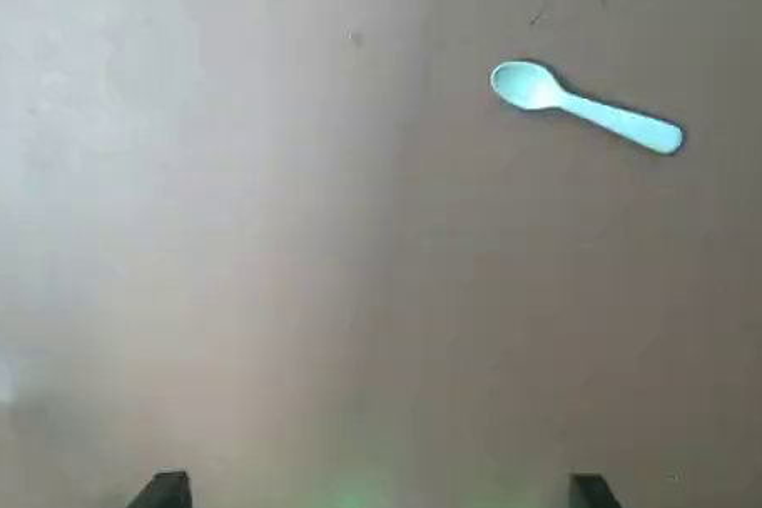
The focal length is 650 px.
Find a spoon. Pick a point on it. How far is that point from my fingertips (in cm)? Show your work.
Where the fingertips would meet: at (386, 482), depth ~ 15.6 cm
Spoon: at (587, 112), depth ~ 50.3 cm
Forward = object depth - fingertip depth = 50.3 - 15.6 = 34.7 cm
Right of the fingertips ~ 13.7 cm
Down from the fingertips ~ -16.6 cm
Distance = sqrt(forward**2 + right**2 + down**2) = sqrt(34.7**2 + 13.7**2 + (-16.6)**2) = 40.8 cm
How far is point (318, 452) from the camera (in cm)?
66.7
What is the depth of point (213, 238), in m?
0.572
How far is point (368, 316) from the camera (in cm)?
59.4
